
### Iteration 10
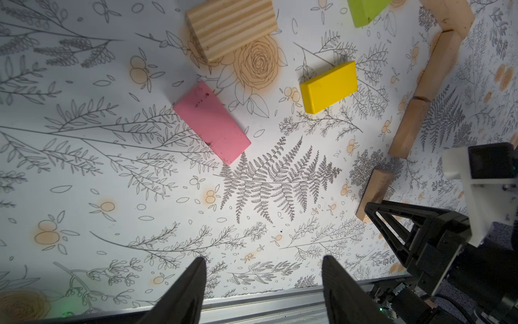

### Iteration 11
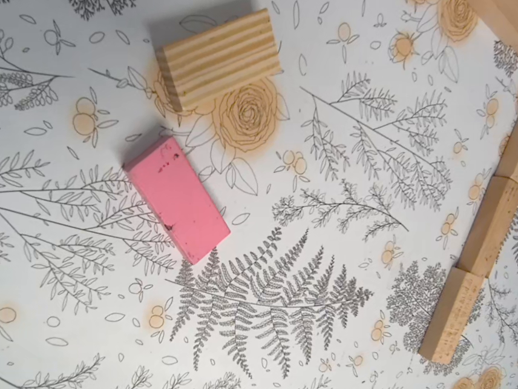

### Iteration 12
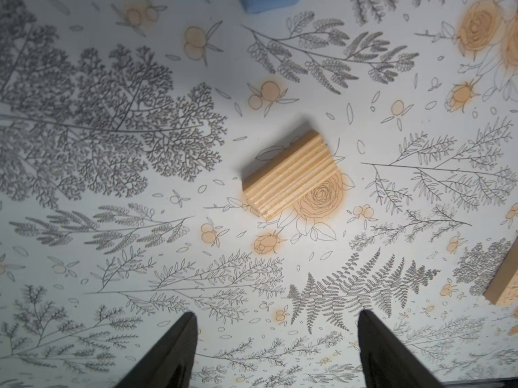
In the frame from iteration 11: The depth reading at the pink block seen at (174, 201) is 21.1 centimetres.
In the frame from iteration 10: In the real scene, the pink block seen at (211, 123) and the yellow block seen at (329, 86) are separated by 11.5 centimetres, point to point.
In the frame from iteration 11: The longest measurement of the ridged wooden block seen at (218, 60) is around 6.3 centimetres.
